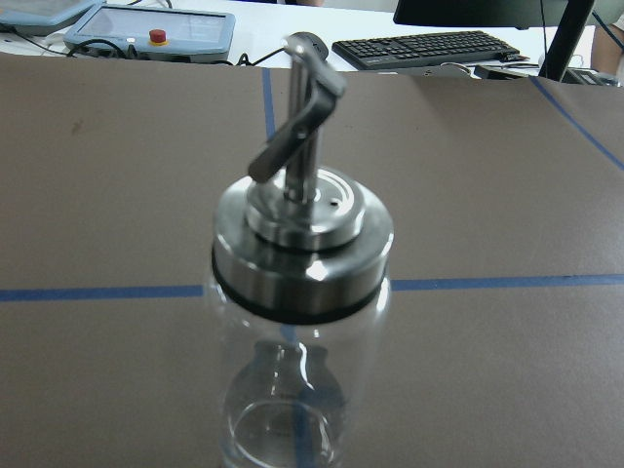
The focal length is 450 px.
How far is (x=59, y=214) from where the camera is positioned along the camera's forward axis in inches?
14.17

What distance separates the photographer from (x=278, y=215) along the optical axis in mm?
118

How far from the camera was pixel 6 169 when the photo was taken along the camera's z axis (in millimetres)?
395

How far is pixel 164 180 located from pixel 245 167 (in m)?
0.077

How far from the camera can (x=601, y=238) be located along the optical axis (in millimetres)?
412

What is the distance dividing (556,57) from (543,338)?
2.017ft

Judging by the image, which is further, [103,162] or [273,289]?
[103,162]

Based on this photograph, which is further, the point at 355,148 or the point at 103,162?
the point at 355,148

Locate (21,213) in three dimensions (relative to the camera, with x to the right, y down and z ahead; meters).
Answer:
(-0.231, -0.015, 0.356)

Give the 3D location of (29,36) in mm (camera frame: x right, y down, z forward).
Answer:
(-547, -378, 865)

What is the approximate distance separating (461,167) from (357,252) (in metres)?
0.393

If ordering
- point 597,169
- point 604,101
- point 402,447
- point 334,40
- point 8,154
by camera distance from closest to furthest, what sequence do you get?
point 402,447 < point 8,154 < point 597,169 < point 604,101 < point 334,40

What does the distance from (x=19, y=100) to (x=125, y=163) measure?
17.3 centimetres

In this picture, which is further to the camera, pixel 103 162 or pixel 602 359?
pixel 103 162

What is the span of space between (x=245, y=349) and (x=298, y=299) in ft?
0.108

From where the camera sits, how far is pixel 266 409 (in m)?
0.162

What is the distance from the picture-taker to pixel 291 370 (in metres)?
0.147

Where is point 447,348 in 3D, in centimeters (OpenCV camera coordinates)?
(9.0, 7.8, 30.2)

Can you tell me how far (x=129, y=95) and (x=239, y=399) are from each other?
0.460 meters

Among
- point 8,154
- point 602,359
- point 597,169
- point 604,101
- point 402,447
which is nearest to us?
point 402,447

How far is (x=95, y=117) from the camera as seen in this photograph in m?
0.475

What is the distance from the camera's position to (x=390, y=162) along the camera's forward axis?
0.471 metres

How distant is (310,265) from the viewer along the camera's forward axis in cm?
11.8
